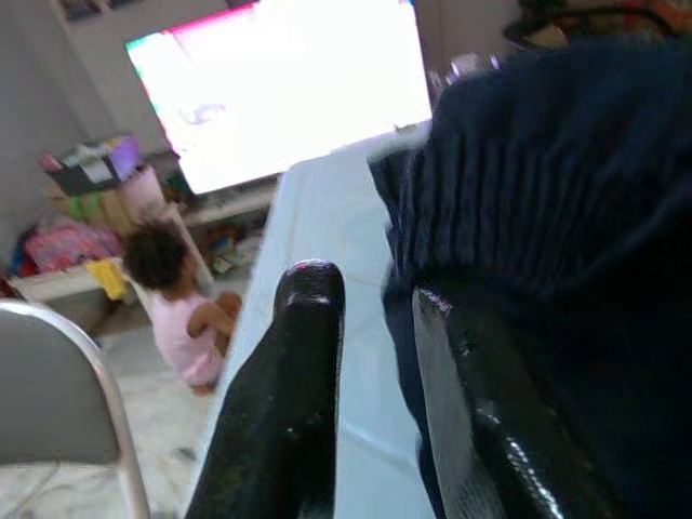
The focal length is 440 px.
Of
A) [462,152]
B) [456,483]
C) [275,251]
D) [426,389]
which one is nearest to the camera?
[456,483]

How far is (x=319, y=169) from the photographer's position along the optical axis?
1.764ft

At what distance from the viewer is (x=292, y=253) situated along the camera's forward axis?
1.204 ft

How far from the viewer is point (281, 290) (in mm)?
93

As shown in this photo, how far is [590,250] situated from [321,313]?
69 mm

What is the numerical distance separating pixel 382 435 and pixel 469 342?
0.133 m

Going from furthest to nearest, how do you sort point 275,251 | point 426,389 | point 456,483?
point 275,251 > point 426,389 > point 456,483

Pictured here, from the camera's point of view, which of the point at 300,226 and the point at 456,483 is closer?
the point at 456,483

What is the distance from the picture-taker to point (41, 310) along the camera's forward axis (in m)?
0.453

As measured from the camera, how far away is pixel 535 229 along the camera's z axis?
4.19 inches

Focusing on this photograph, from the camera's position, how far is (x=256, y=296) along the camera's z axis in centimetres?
33.2

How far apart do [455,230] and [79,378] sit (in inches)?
18.64

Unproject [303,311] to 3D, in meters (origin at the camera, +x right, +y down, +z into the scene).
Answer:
(-0.008, 0.009, 0.078)

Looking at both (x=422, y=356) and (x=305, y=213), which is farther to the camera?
(x=305, y=213)

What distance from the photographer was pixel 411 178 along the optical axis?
11.5cm

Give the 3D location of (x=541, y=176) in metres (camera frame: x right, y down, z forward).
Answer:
(0.047, -0.020, 0.107)

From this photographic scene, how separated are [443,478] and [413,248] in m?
0.054

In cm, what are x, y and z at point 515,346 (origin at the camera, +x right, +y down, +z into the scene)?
(2.5, 1.3, 6.7)

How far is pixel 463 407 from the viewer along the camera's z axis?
62 mm

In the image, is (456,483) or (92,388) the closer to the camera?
(456,483)

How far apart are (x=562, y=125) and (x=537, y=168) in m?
0.014

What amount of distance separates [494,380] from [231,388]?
0.038m

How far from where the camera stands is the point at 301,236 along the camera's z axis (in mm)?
392
